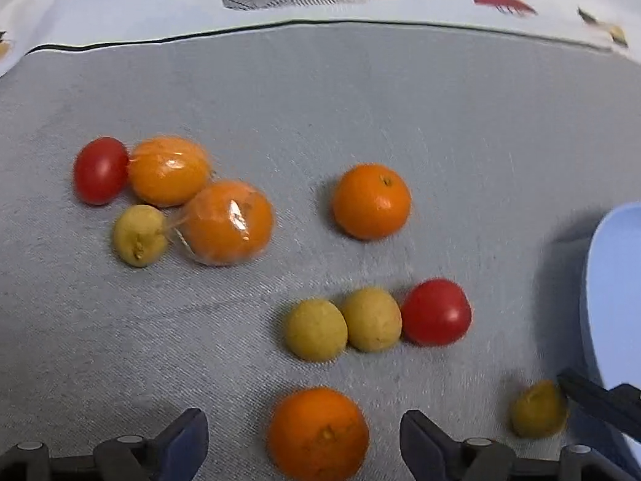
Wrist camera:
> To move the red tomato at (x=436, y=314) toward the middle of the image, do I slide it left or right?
left
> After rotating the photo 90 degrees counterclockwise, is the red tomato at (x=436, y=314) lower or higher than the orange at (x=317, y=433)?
higher
